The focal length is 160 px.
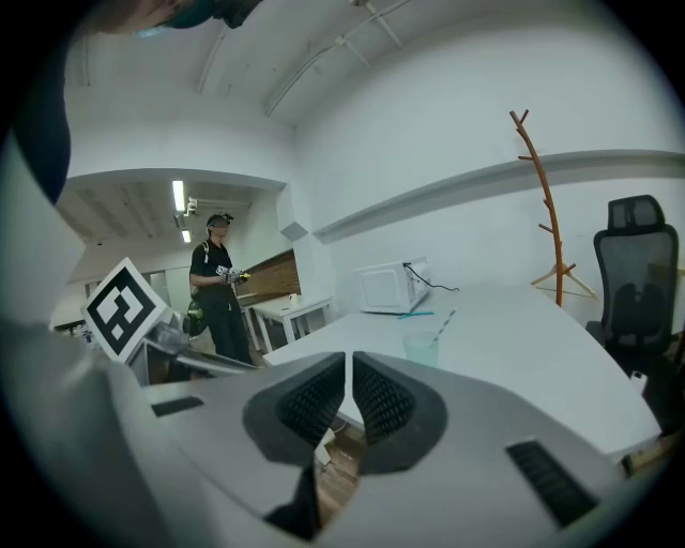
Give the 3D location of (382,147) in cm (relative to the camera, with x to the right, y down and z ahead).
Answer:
(28.7, -100.2, 108.2)

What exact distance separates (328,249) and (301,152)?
1294 mm

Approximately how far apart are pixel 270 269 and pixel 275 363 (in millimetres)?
2807

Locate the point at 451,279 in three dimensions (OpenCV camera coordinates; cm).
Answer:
(74.7, 5.1, 103.7)

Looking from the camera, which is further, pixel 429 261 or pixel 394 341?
pixel 429 261

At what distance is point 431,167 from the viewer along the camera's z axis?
35.31 inches

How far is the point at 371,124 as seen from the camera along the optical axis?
1092 mm

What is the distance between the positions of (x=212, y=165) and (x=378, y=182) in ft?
5.046

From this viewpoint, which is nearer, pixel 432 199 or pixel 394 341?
pixel 394 341

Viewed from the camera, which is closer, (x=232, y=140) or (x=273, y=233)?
(x=232, y=140)

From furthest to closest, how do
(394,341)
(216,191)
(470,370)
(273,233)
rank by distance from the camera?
1. (216,191)
2. (273,233)
3. (394,341)
4. (470,370)

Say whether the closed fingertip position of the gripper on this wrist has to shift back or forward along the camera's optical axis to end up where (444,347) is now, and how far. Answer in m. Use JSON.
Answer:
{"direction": "forward", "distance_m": 0.292}

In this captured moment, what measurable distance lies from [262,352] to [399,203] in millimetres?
2618

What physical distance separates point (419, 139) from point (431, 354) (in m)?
1.319

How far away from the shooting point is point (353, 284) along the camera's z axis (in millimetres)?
1652

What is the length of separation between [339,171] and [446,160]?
0.938 m

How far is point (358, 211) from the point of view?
4.378ft

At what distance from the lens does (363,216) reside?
1.473 metres

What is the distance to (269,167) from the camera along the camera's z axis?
1524 millimetres

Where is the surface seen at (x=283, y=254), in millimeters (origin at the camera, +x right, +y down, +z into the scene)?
(-1019, -298, 2486)

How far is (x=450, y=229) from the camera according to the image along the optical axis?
1.003 m

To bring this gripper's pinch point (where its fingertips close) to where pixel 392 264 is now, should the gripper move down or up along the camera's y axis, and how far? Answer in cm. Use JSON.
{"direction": "up", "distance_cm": 8.9}

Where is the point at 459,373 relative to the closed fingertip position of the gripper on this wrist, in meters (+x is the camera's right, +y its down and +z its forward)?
(0.260, 0.172, 0.177)

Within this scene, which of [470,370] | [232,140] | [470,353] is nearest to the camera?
[470,370]

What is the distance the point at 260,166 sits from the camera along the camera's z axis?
1449 mm

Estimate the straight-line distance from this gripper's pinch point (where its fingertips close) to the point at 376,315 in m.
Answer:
0.744

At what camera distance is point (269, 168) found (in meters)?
1.522
